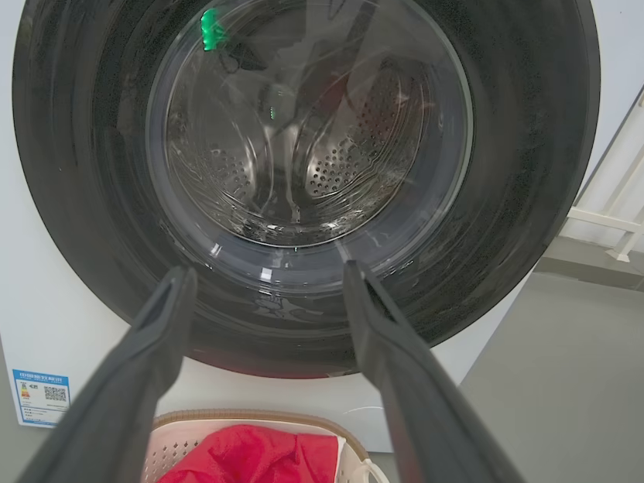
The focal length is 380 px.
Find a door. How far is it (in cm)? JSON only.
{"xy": [521, 131], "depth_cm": 29.8}
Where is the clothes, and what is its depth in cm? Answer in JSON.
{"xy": [250, 464], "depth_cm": 39.9}
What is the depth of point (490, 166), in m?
0.32
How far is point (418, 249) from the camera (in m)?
0.37
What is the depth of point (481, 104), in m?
0.30
